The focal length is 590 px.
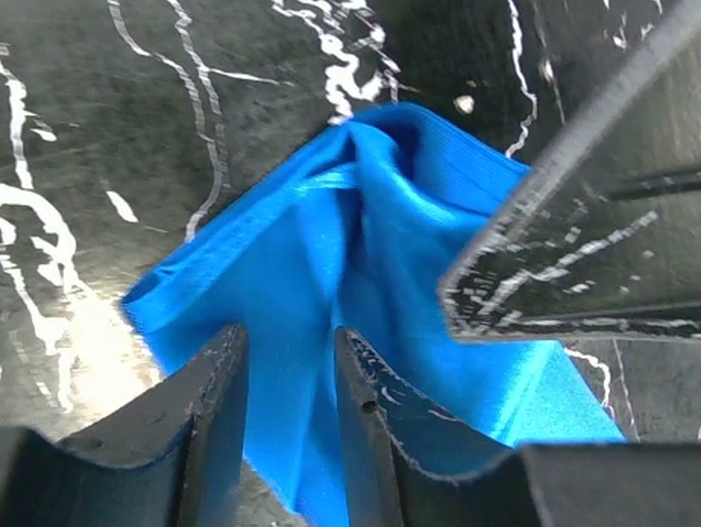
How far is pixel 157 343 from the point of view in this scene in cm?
16.2

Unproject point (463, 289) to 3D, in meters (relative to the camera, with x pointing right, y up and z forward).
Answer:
(0.020, -0.005, 0.108)

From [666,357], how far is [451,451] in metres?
0.151

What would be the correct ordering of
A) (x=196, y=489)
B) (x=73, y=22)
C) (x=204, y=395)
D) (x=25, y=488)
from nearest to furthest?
(x=25, y=488) < (x=196, y=489) < (x=204, y=395) < (x=73, y=22)

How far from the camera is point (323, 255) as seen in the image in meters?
0.165

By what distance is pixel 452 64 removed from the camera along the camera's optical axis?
0.568 feet

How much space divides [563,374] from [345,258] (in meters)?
0.080

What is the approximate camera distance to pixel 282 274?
165 mm

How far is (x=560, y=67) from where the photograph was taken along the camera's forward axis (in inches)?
7.08

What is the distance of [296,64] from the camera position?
16.4 centimetres

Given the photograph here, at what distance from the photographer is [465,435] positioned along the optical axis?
0.084 meters

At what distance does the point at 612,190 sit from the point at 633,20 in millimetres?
118

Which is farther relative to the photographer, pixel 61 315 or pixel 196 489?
pixel 61 315

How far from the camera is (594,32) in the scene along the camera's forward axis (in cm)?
18.1

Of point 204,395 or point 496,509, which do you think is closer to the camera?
point 496,509

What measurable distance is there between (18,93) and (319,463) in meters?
0.133

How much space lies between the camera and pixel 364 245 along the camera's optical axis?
0.166 m

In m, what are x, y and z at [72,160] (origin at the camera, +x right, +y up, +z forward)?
(-0.076, 0.028, 0.155)

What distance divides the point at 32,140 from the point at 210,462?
11.3cm

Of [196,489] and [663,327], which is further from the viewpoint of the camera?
[663,327]

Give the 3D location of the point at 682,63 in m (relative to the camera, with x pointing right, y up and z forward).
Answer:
(0.045, 0.027, 0.084)

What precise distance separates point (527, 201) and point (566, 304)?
0.062 ft

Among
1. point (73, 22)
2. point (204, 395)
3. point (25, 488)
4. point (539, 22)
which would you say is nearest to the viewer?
point (25, 488)
